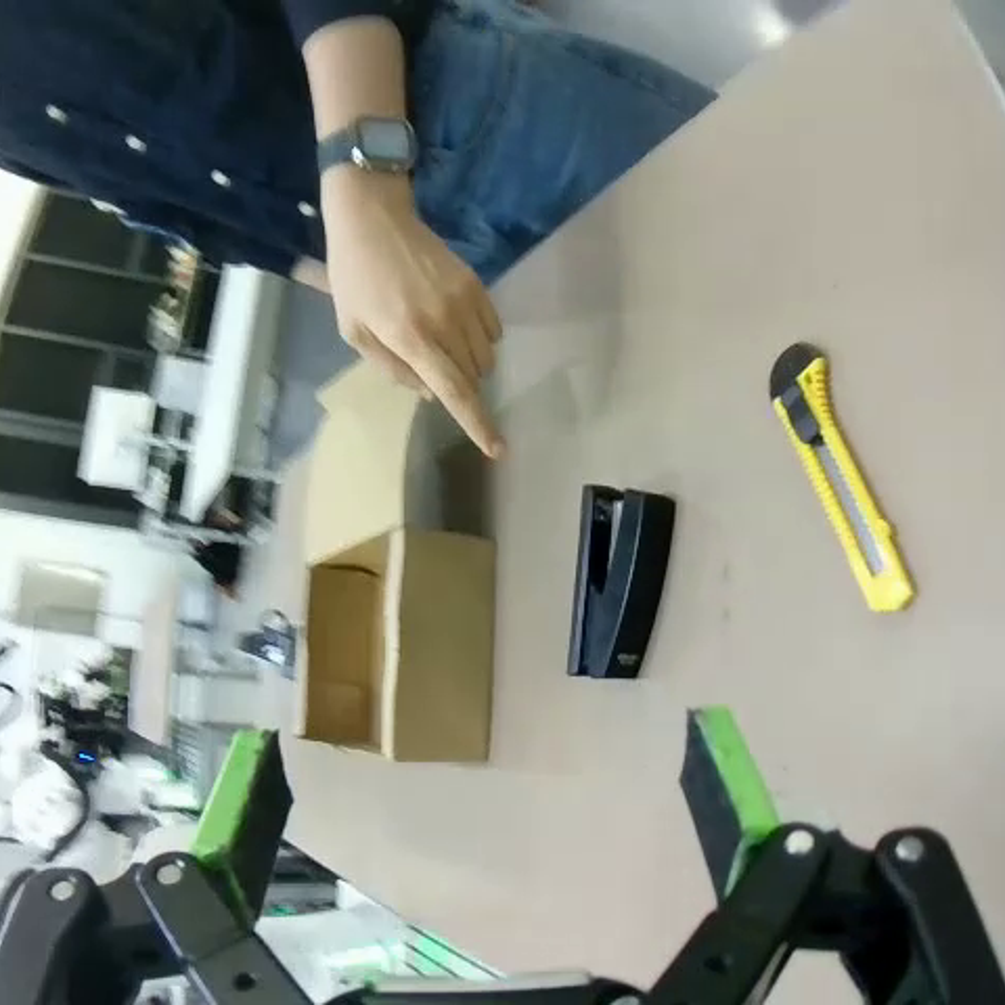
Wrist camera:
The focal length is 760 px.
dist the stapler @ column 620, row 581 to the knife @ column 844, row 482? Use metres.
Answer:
0.144 metres
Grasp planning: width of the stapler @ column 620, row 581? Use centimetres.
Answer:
5.2 centimetres
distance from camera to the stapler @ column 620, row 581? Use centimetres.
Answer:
42.6 centimetres
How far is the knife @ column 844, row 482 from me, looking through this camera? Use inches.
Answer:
12.8 inches
